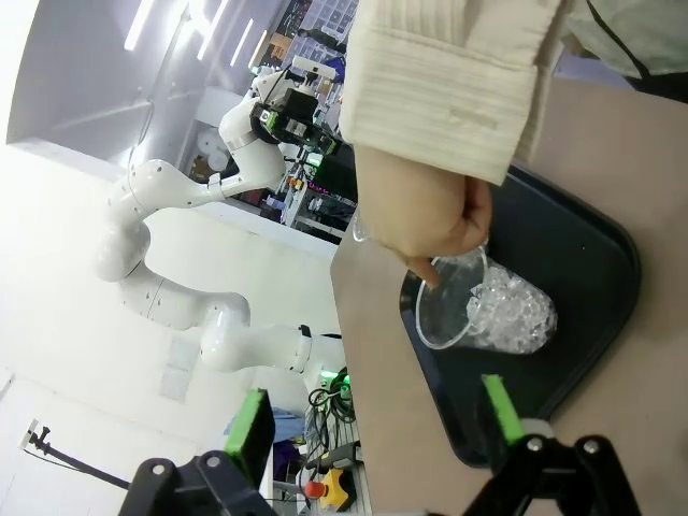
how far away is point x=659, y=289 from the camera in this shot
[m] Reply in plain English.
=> Relative to the camera, point x=659, y=289 sits at a depth of 0.216 m.
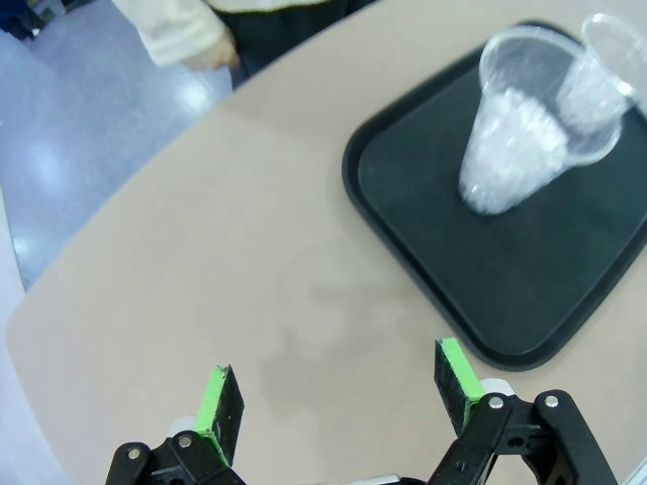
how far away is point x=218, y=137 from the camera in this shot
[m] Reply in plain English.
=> Relative to the camera, point x=218, y=137 sits at a depth of 0.352 m.
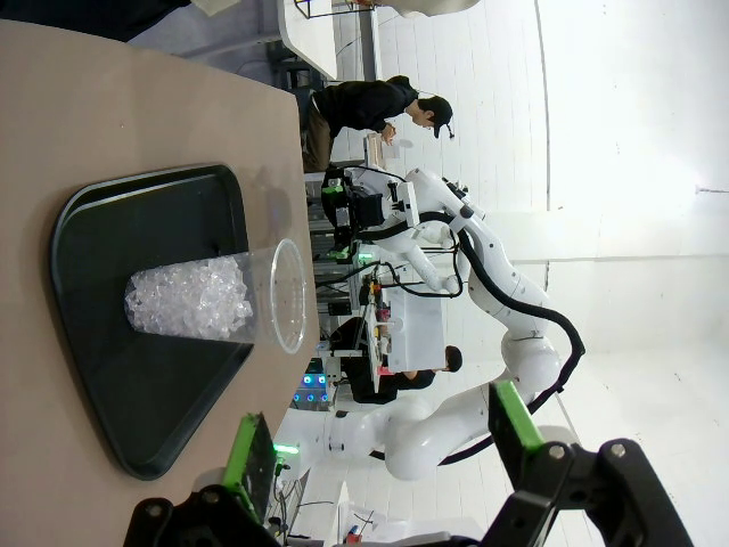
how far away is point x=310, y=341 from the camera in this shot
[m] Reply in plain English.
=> Relative to the camera, point x=310, y=341 sits at a depth of 0.949 m.
